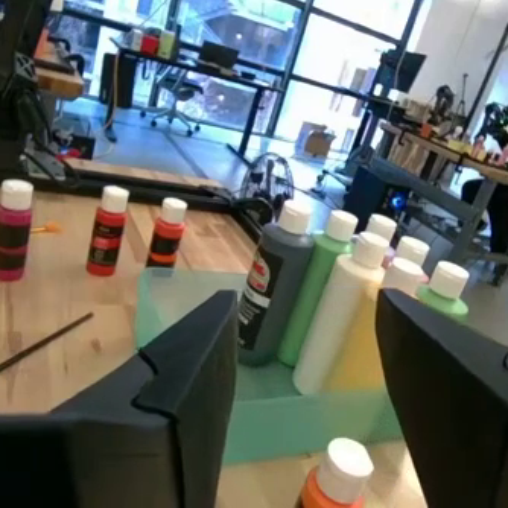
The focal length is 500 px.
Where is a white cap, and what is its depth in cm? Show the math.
Position in the image: (346, 467)
Edges: (321, 461), (367, 481)
Size in the image = sqrt((367 - 321)^2 + (481 - 461)^2) = 50 px
Real size ≈ 2.6 cm
Distance = focal length * real size / size in the image = 500 * 2.6 / 50 = 26.0 cm
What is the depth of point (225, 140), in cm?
507.5
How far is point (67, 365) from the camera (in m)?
0.413
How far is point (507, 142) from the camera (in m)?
3.383
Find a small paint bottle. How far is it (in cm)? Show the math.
Position in the image: (110, 213)
Edges: (99, 275), (117, 186)
Size in the image = sqrt((117 - 99)^2 + (275 - 186)^2) = 91 px
Real size ≈ 10.4 cm
Distance = focal length * real size / size in the image = 500 * 10.4 / 91 = 57.1 cm
